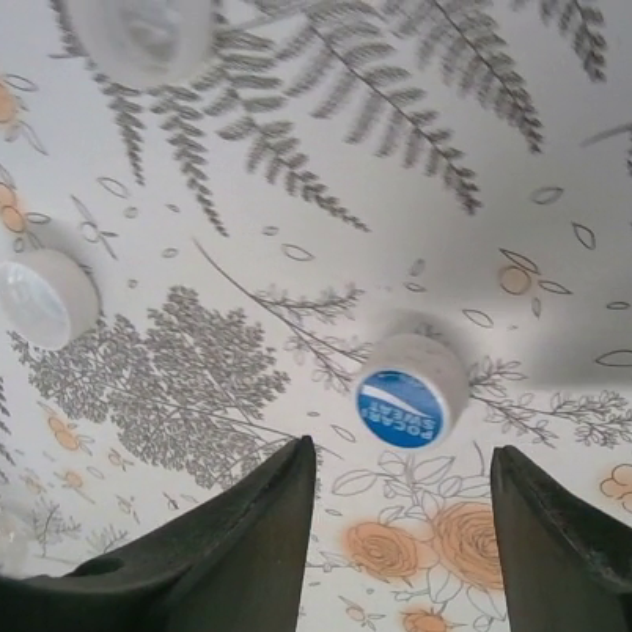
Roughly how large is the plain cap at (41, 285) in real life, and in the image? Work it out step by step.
True size ≈ 3.0 cm
Edge pixels: (23, 253), (72, 340)
Apparent size = sqrt((72 - 23)^2 + (340 - 253)^2) = 100 px
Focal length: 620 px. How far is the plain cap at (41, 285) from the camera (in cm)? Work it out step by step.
Depth = focal length * true size / apparent size = 620 * 3.0 / 100 = 18.6 cm
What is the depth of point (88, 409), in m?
0.24
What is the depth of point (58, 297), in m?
0.19
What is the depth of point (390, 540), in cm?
21.4
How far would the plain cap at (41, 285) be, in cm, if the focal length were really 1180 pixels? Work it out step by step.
Depth = focal length * true size / apparent size = 1180 * 3.0 / 100 = 35.4 cm
